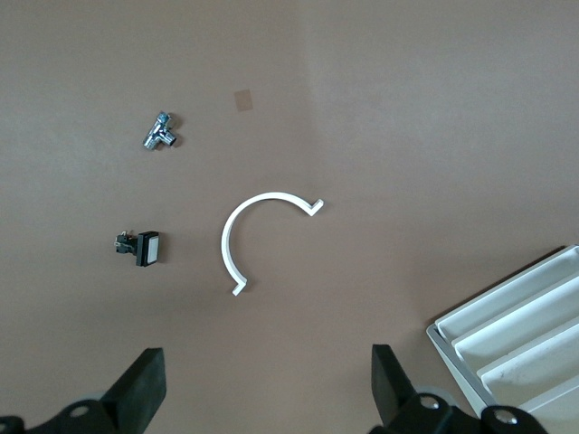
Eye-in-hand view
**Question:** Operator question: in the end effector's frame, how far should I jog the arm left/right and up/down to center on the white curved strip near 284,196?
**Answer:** Left by 0.002 m / up by 0.067 m.

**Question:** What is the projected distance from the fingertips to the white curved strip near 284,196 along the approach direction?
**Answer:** Around 0.374 m.

